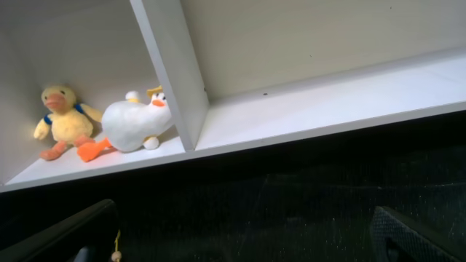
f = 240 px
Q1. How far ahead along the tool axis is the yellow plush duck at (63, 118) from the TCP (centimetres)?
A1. 30.2 cm

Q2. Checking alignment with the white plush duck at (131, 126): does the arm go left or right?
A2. Left

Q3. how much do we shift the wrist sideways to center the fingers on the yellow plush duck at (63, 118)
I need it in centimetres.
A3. Left 30.4 cm

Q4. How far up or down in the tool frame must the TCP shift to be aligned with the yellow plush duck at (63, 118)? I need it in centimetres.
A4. Down 10.2 cm

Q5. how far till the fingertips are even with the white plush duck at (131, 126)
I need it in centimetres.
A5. 22.4 cm

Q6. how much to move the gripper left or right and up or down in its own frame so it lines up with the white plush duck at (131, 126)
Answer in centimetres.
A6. Left 14.6 cm; down 7.6 cm

